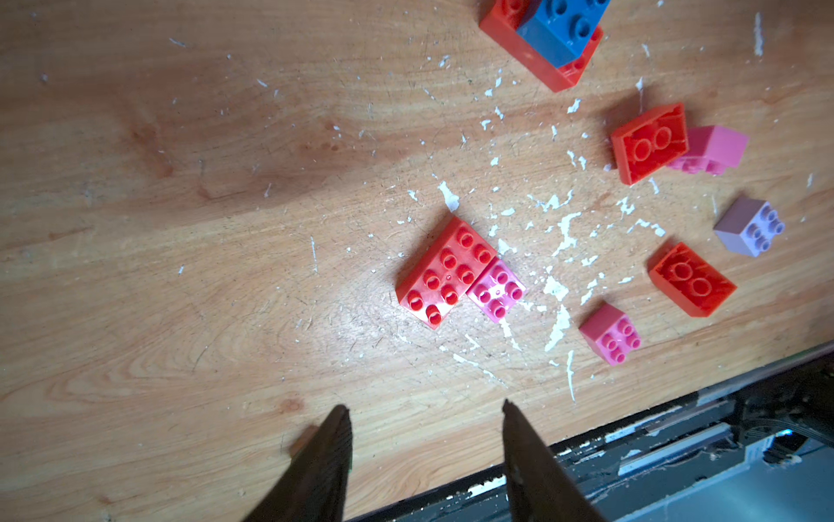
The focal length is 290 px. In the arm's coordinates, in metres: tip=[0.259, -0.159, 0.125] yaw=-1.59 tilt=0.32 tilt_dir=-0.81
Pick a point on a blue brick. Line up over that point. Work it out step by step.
Blue brick: at (557, 28)
Where the gripper would land: (384, 291)
Gap right in the image ≈ 0.088 m
Gap up in the image ≈ 0.140 m
Image right, in the arm's axes = (cos(yaw), sin(yaw)) = (cos(-1.59), sin(-1.59)) = (-0.019, -1.000)
Image up, in the arm's axes = (-sin(yaw), cos(yaw)) = (1.000, -0.019)
Move = gap right × image right + gap up × image up = 0.088 × (-0.019, -1.000) + 0.140 × (1.000, -0.019) = (0.138, -0.091) m
Target = tip + move = (0.259, -0.159) + (0.138, -0.091) = (0.397, -0.250) m
Length of the move = √(0.138² + (-0.091)²) = 0.165 m
Lined up already (within 0.02 m)? 0.165 ≥ 0.02, so no
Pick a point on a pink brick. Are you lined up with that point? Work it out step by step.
Pink brick: at (609, 332)
Where the gripper would land: (384, 291)
Gap right in the image ≈ 0.169 m
Gap up in the image ≈ -0.038 m
Image right, in the arm's axes = (cos(yaw), sin(yaw)) = (cos(-1.59), sin(-1.59)) = (-0.019, -1.000)
Image up, in the arm's axes = (-sin(yaw), cos(yaw)) = (1.000, -0.019)
Move = gap right × image right + gap up × image up = 0.169 × (-0.019, -1.000) + (-0.038) × (1.000, -0.019) = (-0.041, -0.168) m
Target = tip + move = (0.259, -0.159) + (-0.041, -0.168) = (0.218, -0.327) m
Length of the move = √((-0.041)² + (-0.168)²) = 0.173 m
Lined up (within 0.02 m)? 0.173 ≥ 0.02, so no
